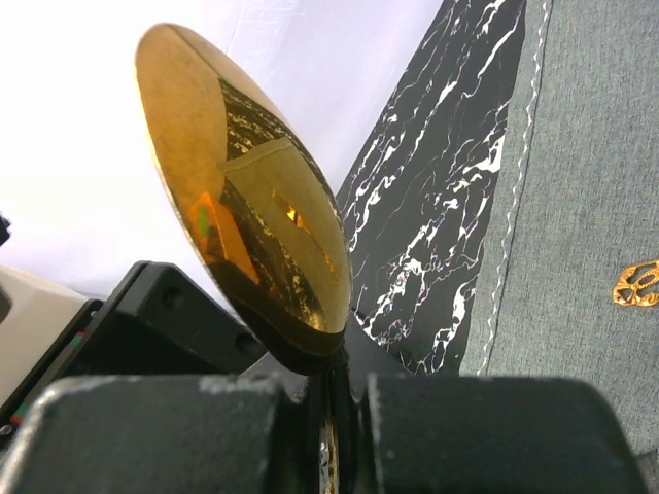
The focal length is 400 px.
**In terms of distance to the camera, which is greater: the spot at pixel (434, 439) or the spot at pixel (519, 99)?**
the spot at pixel (519, 99)

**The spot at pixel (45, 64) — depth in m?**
0.50 meters

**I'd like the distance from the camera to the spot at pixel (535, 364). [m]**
0.28 meters

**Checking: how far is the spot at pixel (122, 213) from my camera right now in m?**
0.67 meters

